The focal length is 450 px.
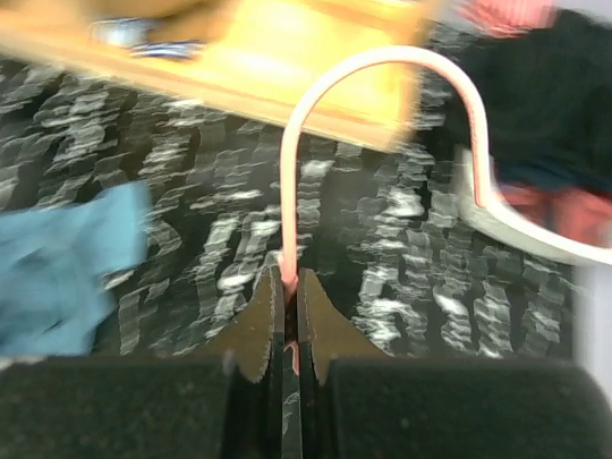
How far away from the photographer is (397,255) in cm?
55.5

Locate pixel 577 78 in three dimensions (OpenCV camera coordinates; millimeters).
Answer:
(293, -163, 477)

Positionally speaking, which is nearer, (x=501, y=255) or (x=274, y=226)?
(x=274, y=226)

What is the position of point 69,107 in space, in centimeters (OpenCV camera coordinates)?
(-29.6, -15.3, 54.2)

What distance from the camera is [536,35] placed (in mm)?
508

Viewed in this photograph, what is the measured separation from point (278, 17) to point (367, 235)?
35.6cm

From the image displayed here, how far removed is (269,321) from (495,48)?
0.54 meters

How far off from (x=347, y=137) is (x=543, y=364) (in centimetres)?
57.9

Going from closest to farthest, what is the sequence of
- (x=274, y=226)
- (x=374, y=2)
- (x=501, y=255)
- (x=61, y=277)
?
(x=61, y=277) < (x=274, y=226) < (x=501, y=255) < (x=374, y=2)

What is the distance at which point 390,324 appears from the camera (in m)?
0.52

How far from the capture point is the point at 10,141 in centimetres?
51.2

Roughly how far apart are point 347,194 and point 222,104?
0.664 feet

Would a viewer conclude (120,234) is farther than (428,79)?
No

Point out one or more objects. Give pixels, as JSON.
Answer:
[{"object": "hook", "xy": [405, 54]}]

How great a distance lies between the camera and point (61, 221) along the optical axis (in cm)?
46.9

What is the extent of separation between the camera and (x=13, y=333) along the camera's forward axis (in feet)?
1.34

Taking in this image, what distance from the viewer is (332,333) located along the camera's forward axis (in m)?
0.09

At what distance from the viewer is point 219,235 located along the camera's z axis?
520mm
